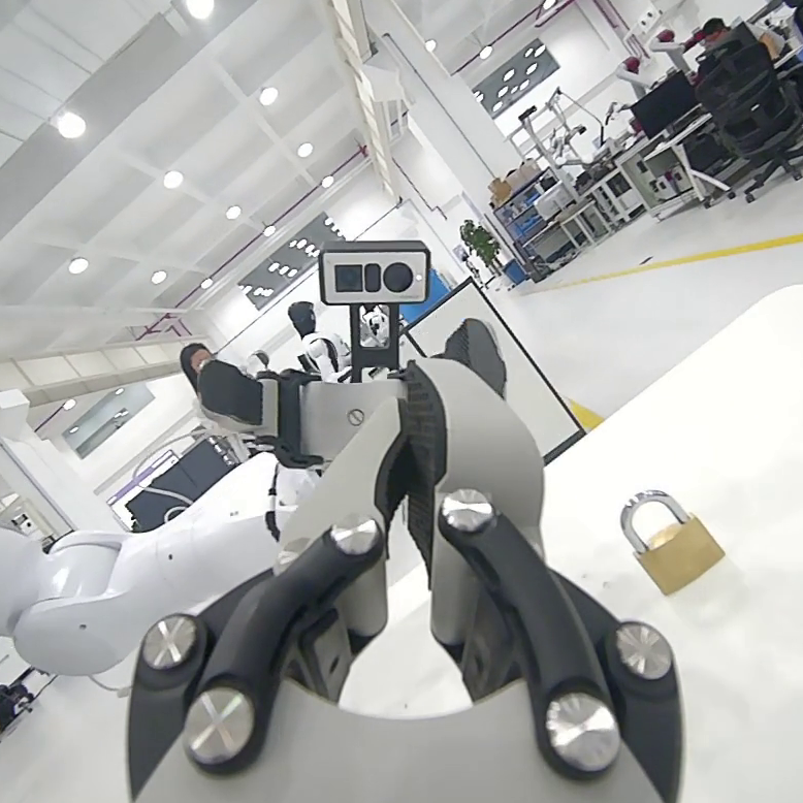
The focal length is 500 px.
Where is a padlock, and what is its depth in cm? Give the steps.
Pixel: (683, 551)
Edge pixels: (637, 558), (694, 516)
Apparent size = √((694 - 637)² + (558 - 516)²) = 71 px
Physical size ≈ 4.3 cm
Depth = focal length · physical size / apparent size = 500 · 4.3 / 71 = 30.3 cm
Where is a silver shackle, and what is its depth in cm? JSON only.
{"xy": [674, 509], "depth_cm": 30.1}
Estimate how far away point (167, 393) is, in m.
6.210
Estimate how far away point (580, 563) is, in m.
0.387
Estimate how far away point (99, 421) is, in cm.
627.2
